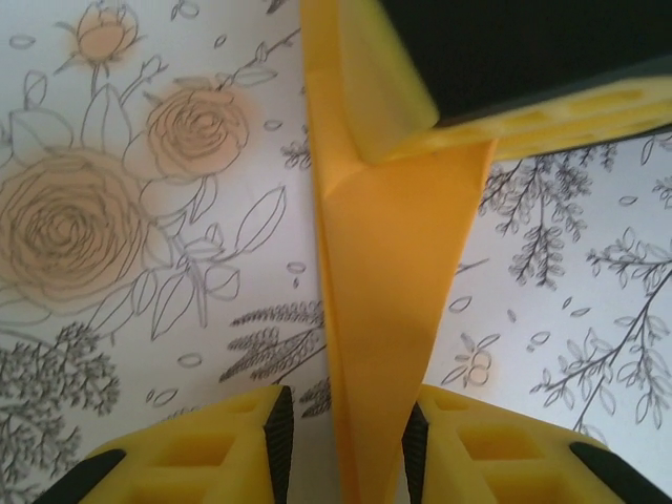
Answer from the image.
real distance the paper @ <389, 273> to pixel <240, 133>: 0.056 m
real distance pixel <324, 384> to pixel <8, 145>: 0.103 m
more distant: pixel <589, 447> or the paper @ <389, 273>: the paper @ <389, 273>
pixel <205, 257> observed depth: 0.105 m
